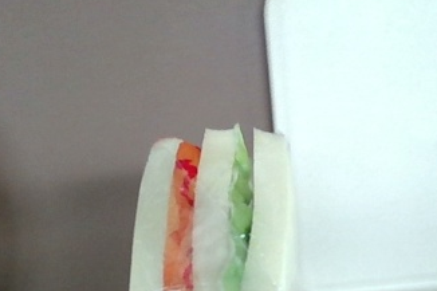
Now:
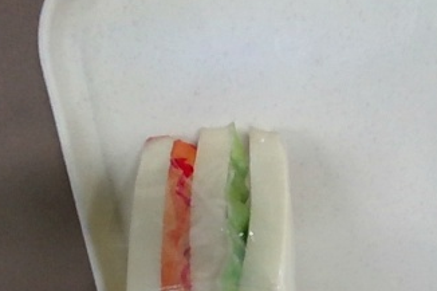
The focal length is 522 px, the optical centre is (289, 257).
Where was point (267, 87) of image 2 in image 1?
[366, 38]
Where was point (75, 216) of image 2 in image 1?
[265, 98]
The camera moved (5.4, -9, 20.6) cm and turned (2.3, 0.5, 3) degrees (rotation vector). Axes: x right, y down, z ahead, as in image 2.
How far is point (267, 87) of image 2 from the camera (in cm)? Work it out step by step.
Same point in image 1: (366, 38)
Lens distortion: small
Corrected for the turn = (366, 38) rotated by (-2.3, -0.5, -3) degrees = (349, 59)
Disparity in x = 349 - 267 = 82 px
Pixels from centre = 349 - 289 = 60 px
Depth = (focal length * move right - pixels from centre * move ahead) / disparity = (522 * 5.4 - 60 * 20.6) / 82 = (2818.8 - 1236) / 82 = 1582.8 / 82 = 19.3 cm
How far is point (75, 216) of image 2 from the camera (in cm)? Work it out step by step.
Same point in image 1: (265, 98)
Lens distortion: small
Corrected for the turn = (265, 98) rotated by (-2.3, -0.5, -3) degrees = (253, 122)
Disparity in x = 253 - 75 = 178 px
Pixels from centre = 253 - 289 = -36 px
Depth = (focal length * move right - pixels from centre * move ahead) / disparity = (522 * 5.4 - (-36) * 20.6) / 178 = (2818.8 - (-741.6)) / 178 = 3560.4 / 178 = 20.0 cm
